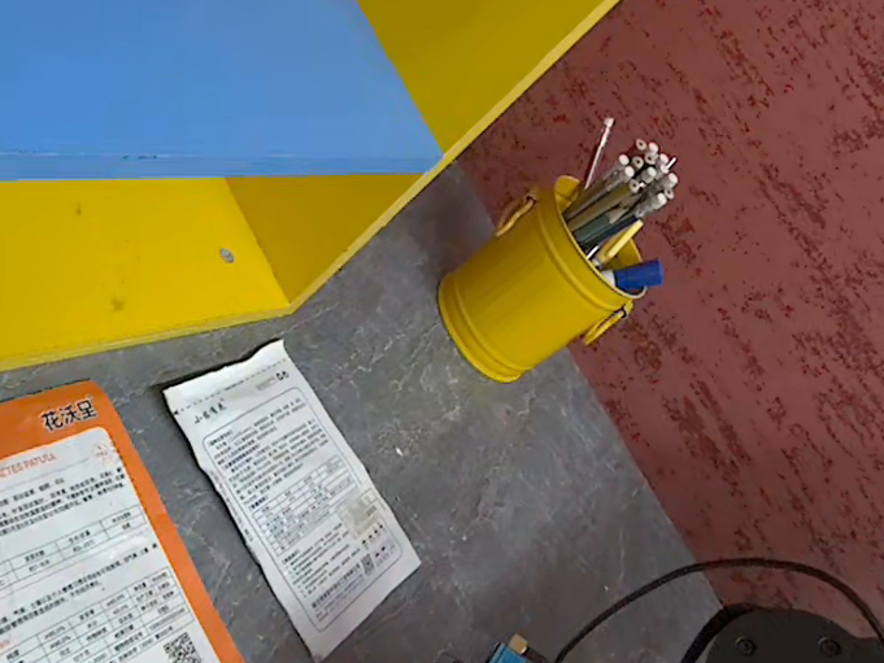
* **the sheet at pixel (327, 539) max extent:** 143 mm.
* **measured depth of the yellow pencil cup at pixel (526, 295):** 598 mm.
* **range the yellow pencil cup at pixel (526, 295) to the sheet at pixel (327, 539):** 234 mm.
